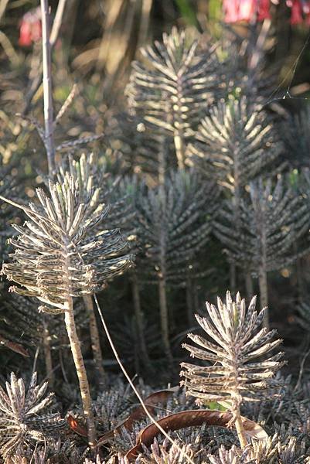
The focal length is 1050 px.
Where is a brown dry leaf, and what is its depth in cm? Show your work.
Position in the image: (192, 421)
Edge pixels: (138, 434), (256, 423)
Apparent size = √((256 − 138)² + (434 − 423)²) = 119 px
Real size ≈ 9.9 cm
Depth = focal length × real size / apparent size = 1050 × 9.9 / 119 = 87.4 cm
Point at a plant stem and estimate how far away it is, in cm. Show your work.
Position in the image: (80, 370)
Edge pixels: (68, 298), (93, 446)
Apparent size = √((93 − 68)² + (446 − 298)²) = 150 px
Real size ≈ 12.6 cm
Depth = focal length × real size / apparent size = 1050 × 12.6 / 150 = 88.2 cm
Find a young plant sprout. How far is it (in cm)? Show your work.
Position in the image: (232, 358)
Edge pixels: (238, 293), (241, 446)
Apparent size = √((241 − 238)² + (446 − 293)²) = 153 px
Real size ≈ 11.9 cm
Depth = focal length × real size / apparent size = 1050 × 11.9 / 153 = 81.7 cm
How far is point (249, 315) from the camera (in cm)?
82.7
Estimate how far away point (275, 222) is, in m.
1.087
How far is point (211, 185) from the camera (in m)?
1.176
